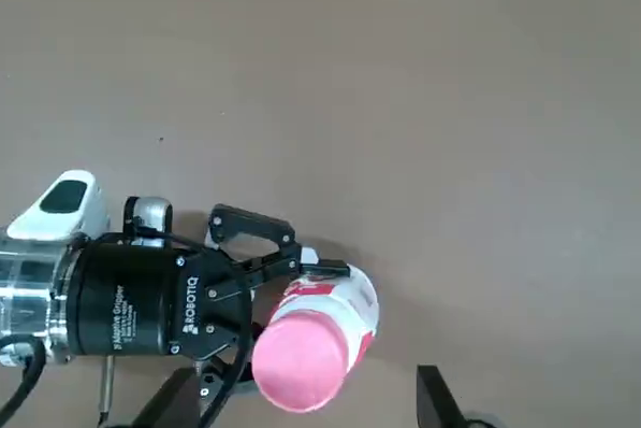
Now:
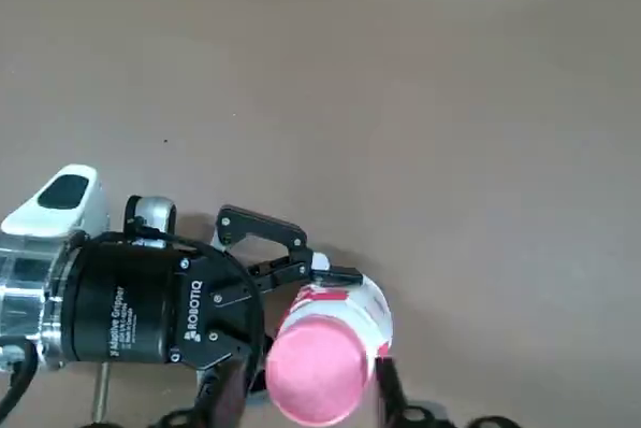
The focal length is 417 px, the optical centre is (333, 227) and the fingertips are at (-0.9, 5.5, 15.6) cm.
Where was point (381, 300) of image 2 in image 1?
[368, 291]
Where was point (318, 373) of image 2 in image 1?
[302, 363]
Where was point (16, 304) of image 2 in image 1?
[24, 304]
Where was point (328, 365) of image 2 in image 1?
[311, 355]
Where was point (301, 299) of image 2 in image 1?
[288, 294]
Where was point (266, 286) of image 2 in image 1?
[257, 281]
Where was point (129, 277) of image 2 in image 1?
[128, 276]
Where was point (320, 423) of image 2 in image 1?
[302, 408]
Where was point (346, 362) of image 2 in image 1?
[329, 353]
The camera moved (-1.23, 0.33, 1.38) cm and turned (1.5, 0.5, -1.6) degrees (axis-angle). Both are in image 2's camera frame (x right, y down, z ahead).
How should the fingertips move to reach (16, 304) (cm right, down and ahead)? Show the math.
In image 1: (24, 304)
Lens distortion: small
Without the rotation = (24, 304) rotated by (-1.5, -0.5, 1.6) degrees = (15, 307)
Parallax in y = 307 - 304 = 3 px, too small to triangulate
Estimated depth ≈ 20.8 cm
Right of the camera ≈ -16.0 cm
Down from the camera ≈ 3.9 cm
Offset = (right, down, depth) - fingertips = (-16.0, 3.9, 20.8) - (-0.9, 5.5, 15.6) = (-15.1, -1.6, 5.2) cm
Between the fingers? no
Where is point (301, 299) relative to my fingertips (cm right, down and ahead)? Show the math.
In image 1: (288, 294)
Lens distortion: small
Without the rotation = (288, 294) rotated by (-1.5, -0.5, 1.6) degrees = (282, 304)
Parallax in x = 282 - 301 = -19 px
Pixels from centre = 282 - 333 = -51 px
Depth = (focal length * move right - pixels from centre * move ahead) / parallax = (417 * (-1.23) - (-51) * 1.38) / (-19) = (-512.91 - (-70.38)) / (-19) = -442.53 / (-19) = 23.3 cm
Right of the camera = (x - centre x) * depth / focal length = (301 - 333) * 23.3 / 417 = -1.8 cm
Down from the camera = (y - centre y) * depth / focal length = (299 - 227) * 23.3 / 417 = 4.0 cm
Offset = (right, down, depth) - fingertips = (-1.8, 4.0, 23.3) - (-0.9, 5.5, 15.6) = (-0.9, -1.5, 7.7) cm
Between the fingers? no
